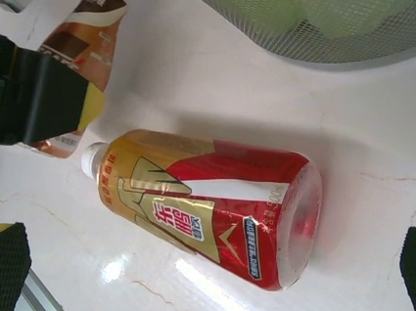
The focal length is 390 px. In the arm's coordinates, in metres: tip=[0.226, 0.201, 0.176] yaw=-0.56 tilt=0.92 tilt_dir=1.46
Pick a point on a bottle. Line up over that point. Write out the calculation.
Bottle: pixel (211, 209)
Where the gripper would land: (350, 243)
Offset right in the image ≈ -0.056 m
Offset up in the image ≈ 0.016 m
Image right, in the arm's axes = (cos(yaw), sin(yaw)) = (cos(-0.56), sin(-0.56)) = (0.847, -0.531)
Image up, in the arm's axes = (-sin(yaw), cos(yaw)) = (0.531, 0.847)
Move = offset right × image right + offset up × image up = -0.056 × (0.847, -0.531) + 0.016 × (0.531, 0.847) = (-0.039, 0.043) m
New position = tip + move = (0.226, 0.201) + (-0.039, 0.043) = (0.187, 0.244) m
Length of the move = √((-0.039)² + 0.043²) = 0.058 m
Already lined up (within 0.02 m)? 0.058 ≥ 0.02, so no
